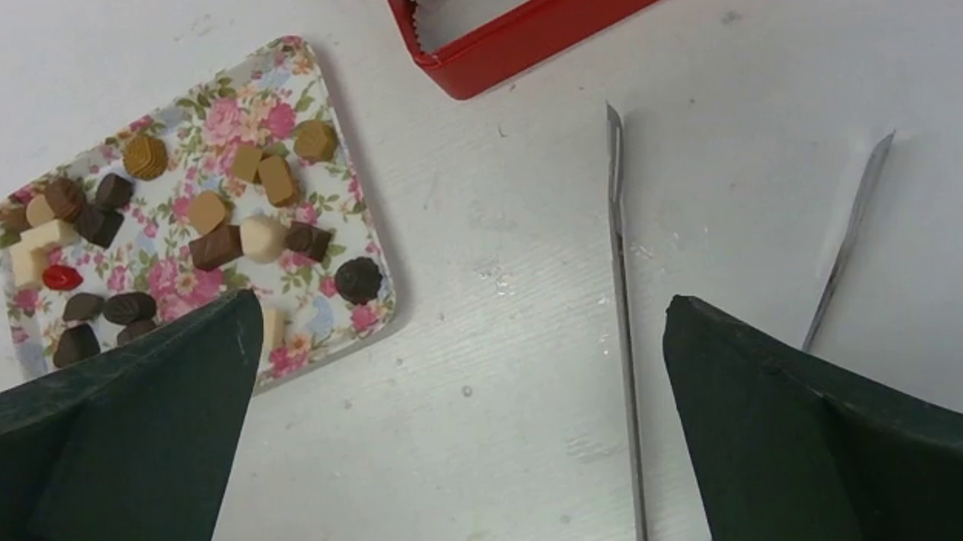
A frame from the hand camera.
Q1. Judging by the camera view, is the flowered tray @ (268, 94) within 18 centimeters of the gripper's fingertips, straight-line? Yes or no?
A1. No

Q2. Please state how far the flowered tray @ (268, 94) has to travel left/right, up/down and forward/back, in directions relative to the camera, to get to the tan chocolate @ (276, 174). Use cm. Use signs: + is left and down and forward.
A2. [-1.5, +5.8, -3.1]

